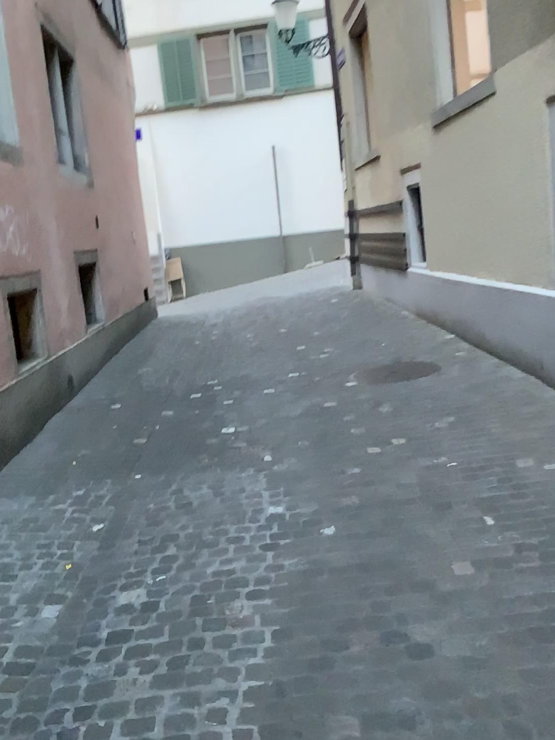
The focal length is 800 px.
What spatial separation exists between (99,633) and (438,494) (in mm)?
1656

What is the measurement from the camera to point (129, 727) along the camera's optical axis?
233 cm

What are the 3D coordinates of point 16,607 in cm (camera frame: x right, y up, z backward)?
(-99, -90, -305)

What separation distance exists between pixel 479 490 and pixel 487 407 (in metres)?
1.45

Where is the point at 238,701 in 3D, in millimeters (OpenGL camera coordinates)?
(-114, -966, -2391)

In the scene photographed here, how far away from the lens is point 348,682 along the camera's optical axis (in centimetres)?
242

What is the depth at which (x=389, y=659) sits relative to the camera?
2.51 meters

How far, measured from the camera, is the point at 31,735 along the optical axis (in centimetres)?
234

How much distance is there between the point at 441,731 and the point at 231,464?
252 centimetres

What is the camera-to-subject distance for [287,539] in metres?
3.45

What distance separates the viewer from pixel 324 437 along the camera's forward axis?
4807mm

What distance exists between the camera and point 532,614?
8.68ft

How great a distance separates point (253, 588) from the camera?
305 centimetres

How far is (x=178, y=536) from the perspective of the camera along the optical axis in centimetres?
362

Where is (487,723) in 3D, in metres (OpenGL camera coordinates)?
(0.55, -0.93, -2.17)

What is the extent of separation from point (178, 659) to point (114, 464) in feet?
7.50
